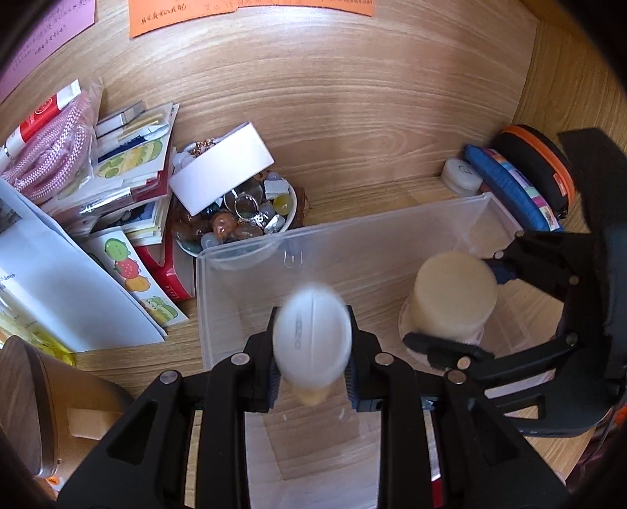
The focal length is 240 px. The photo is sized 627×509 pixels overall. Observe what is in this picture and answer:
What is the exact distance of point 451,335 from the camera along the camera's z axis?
0.115m

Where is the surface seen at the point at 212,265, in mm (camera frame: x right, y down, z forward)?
(-64, 7, 143)

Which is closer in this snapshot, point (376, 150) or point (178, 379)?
point (178, 379)

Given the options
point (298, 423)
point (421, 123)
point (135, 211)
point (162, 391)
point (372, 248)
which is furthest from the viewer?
point (421, 123)

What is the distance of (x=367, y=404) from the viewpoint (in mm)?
65

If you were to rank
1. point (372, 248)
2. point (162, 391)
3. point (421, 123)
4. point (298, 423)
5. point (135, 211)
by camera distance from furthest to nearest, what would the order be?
point (421, 123) > point (372, 248) > point (298, 423) > point (135, 211) > point (162, 391)

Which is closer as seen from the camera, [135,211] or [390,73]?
[135,211]

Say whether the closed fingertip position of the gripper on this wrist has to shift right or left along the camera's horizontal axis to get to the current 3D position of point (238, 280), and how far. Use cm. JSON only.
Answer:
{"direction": "left", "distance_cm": 5.9}

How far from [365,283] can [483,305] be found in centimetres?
10.8

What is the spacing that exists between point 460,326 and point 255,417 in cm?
14.9

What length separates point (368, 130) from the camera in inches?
9.37

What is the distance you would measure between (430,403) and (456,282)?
9.0 cm

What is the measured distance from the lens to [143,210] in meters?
0.121

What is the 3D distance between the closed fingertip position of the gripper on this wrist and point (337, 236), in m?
0.057

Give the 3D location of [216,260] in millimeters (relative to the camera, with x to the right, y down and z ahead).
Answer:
(-61, 5, 145)

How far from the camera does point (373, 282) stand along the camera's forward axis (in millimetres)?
210

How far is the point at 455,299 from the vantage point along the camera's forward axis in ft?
0.405

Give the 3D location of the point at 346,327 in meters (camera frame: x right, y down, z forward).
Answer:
(0.011, 0.025, 0.078)

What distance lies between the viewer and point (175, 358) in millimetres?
162

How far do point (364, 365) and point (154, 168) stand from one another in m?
0.129

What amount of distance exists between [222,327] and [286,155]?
0.582ft

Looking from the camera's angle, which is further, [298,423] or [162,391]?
[298,423]

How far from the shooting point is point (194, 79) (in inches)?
5.55

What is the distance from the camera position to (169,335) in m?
0.173

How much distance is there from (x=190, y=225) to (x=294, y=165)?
0.130 metres

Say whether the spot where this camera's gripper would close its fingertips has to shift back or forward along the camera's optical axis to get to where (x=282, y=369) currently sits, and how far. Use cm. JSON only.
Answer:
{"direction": "back", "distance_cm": 5.8}

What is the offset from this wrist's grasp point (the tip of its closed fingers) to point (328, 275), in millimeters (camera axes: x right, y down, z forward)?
(13, -16, 75)
